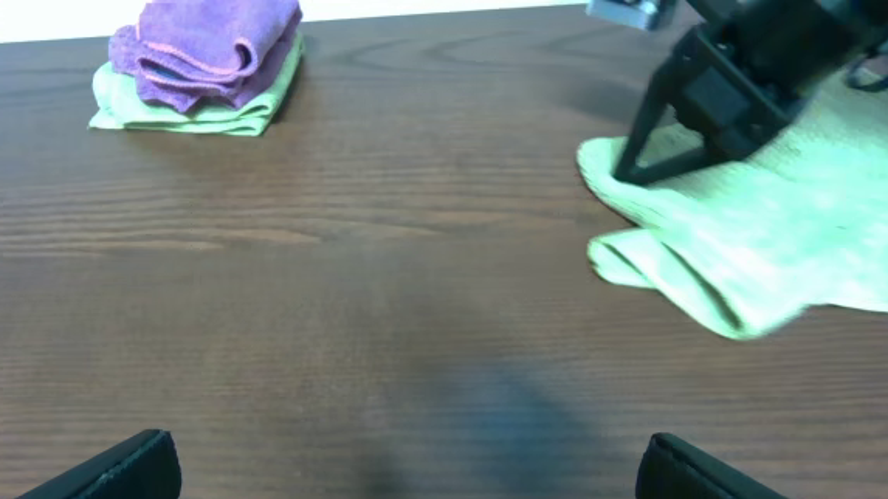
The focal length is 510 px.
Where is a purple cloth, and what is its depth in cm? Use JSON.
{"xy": [242, 47], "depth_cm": 36.1}
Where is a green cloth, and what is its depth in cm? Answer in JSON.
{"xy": [763, 240], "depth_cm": 30.1}
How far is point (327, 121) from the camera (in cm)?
40.9
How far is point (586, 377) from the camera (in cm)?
24.6
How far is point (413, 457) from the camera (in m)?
0.223
